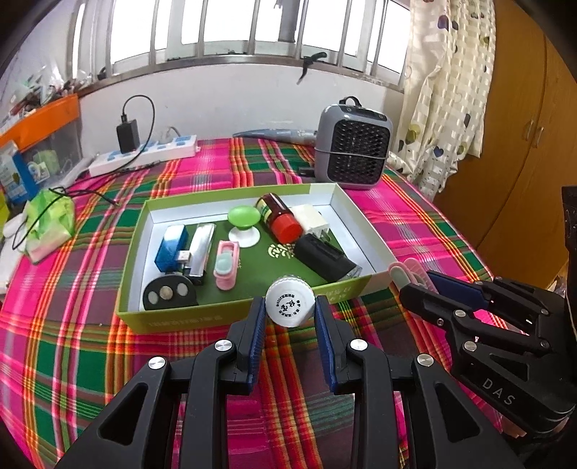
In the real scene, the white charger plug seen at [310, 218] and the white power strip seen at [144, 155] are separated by 35.9 centimeters, point to point.
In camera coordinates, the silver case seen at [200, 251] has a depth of 20.4 centimeters.
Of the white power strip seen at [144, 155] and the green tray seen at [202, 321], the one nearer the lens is the green tray.
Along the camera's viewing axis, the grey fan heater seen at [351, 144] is 28.7 centimeters out.
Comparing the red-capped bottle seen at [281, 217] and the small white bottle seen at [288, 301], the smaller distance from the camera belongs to the small white bottle.
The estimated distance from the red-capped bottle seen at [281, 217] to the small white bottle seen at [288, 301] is 12.4 centimeters.
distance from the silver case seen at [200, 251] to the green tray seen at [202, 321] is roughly 7.7 centimeters
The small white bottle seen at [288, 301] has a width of 2.7 centimeters.
